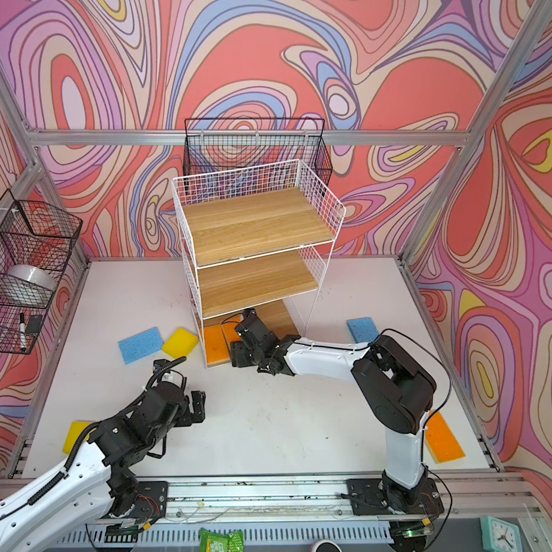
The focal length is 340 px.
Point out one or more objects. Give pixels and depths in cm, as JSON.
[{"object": "green snack packet", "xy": [208, 540], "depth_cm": 68.4}, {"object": "teal alarm clock", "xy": [498, 535], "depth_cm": 68.9}, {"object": "blue sponge", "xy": [146, 343], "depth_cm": 99.1}]
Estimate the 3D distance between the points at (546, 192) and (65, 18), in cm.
111.4
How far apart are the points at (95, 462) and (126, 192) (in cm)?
80.7
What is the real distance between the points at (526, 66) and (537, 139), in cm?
19.8
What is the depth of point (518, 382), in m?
0.791
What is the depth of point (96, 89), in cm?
85.0
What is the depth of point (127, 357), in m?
0.966
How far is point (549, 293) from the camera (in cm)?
71.3
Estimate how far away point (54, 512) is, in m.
0.490
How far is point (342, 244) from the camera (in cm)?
126.2
